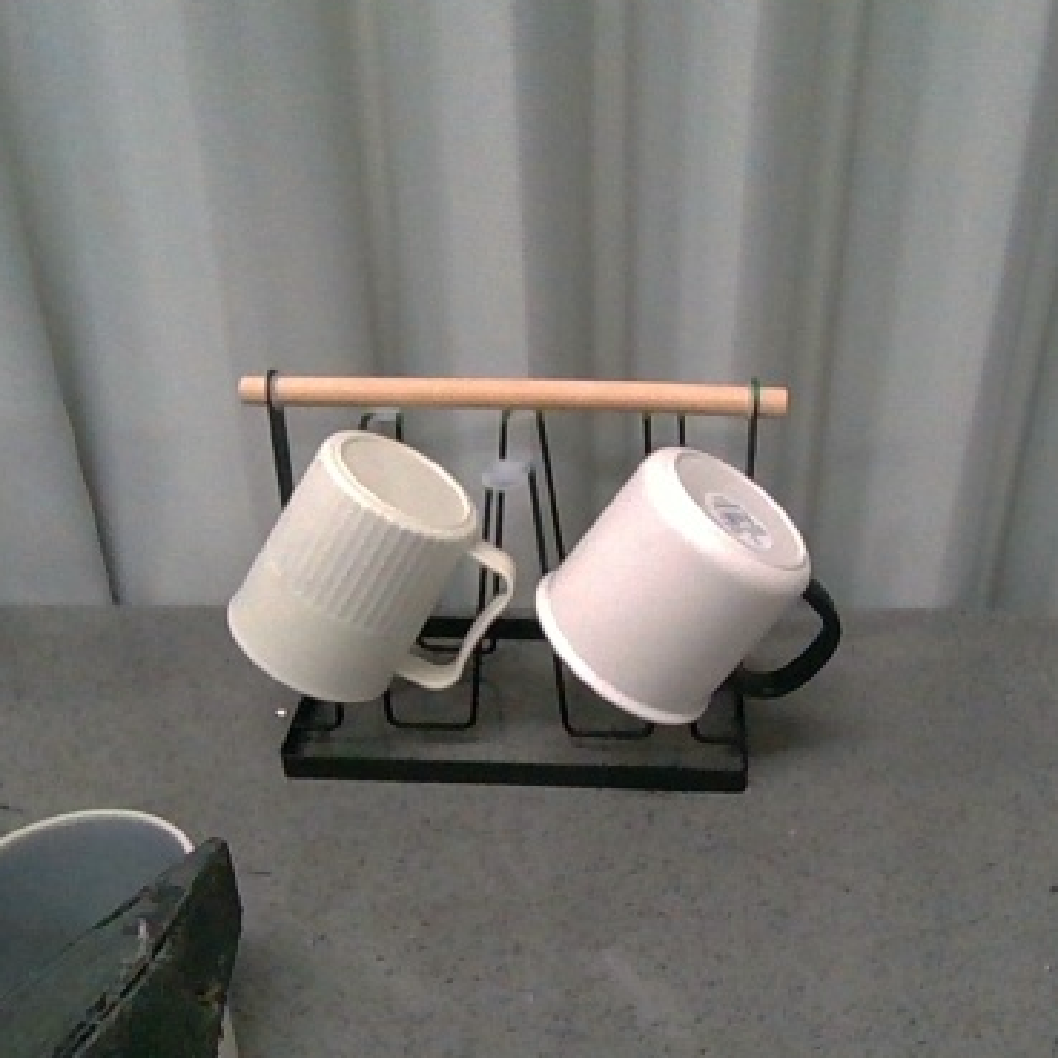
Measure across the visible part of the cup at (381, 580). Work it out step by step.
Actual size ~ 11.4 cm
Opposite edges: (316, 695), (444, 471)
Size in the image = sqrt((444 - 316)**2 + (695 - 471)**2) = 258 px
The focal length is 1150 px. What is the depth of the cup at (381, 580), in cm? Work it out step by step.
Depth = focal length * actual size / size in the image = 1150 * 11.4 / 258 = 50.8 cm
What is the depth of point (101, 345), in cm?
63.6
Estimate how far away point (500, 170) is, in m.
0.576
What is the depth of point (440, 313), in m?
0.629
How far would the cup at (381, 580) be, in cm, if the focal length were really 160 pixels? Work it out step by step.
Depth = focal length * actual size / size in the image = 160 * 11.4 / 258 = 7.1 cm
